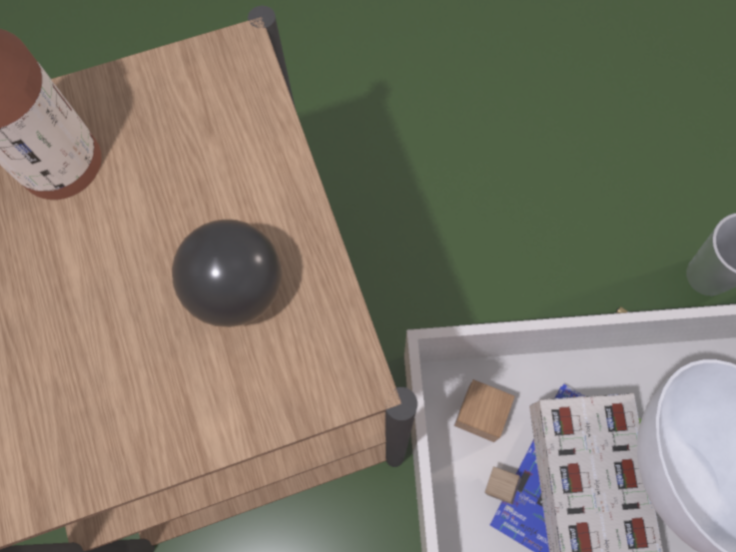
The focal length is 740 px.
**Please report the distance between the lens and the block @ [502, 485]. Report lengths in centimetres.**
78.1 cm

**Give an estimate of the distance between the bowl @ [714, 461] and the block @ [502, 485]. Report lengths in centimetres.**
21.3 cm

**Measure how far pixel [465, 484] and pixel [624, 448] are from each other. Report lengths in centimetres.**
18.7 cm

**How far is pixel [436, 473] from where the picture was taken (centimetres)?**
82.6 cm

**Which has more distance from the camera: the bowl @ [714, 461] or pixel [216, 240]?**
the bowl @ [714, 461]

**What is the depth value of pixel [309, 496] (centimetres)?**
82.4 cm

